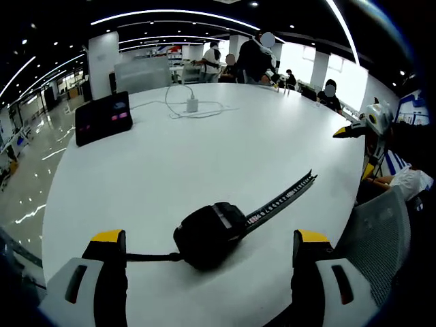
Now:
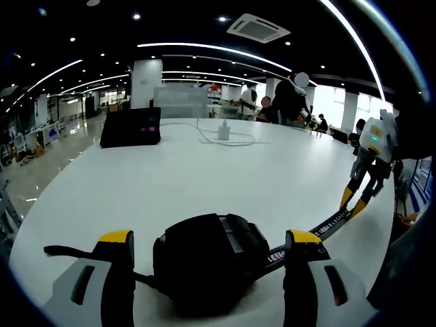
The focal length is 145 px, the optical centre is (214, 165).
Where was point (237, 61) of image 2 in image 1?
[198, 21]
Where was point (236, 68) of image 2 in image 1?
[196, 28]
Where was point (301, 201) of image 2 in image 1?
[269, 168]
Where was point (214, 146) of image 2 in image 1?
[185, 120]
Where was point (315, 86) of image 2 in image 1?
[282, 42]
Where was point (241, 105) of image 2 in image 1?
[204, 64]
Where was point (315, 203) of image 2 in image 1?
[281, 169]
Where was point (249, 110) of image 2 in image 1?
[213, 68]
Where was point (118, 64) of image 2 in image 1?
[72, 47]
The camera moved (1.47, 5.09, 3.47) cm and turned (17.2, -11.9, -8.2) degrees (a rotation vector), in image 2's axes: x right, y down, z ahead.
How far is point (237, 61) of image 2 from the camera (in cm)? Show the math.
Same point in image 1: (198, 21)
Lens distortion: too large to triangulate
Depth ≈ 415.0 cm
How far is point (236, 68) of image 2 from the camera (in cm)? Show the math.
Same point in image 1: (196, 28)
Lens distortion: too large to triangulate
Depth ≈ 507.7 cm
